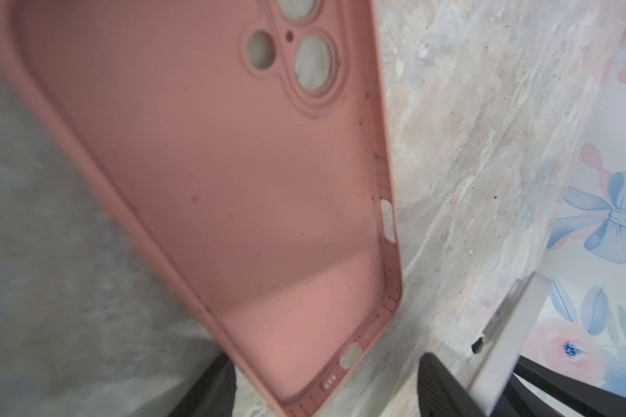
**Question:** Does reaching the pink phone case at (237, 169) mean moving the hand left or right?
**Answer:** left

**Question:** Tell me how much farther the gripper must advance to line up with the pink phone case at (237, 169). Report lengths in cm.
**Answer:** approximately 1.2 cm

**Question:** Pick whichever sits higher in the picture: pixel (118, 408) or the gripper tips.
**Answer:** the gripper tips

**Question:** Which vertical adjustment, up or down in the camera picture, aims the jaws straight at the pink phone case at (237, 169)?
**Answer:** up

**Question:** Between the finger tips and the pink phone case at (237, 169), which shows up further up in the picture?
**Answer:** the pink phone case at (237, 169)

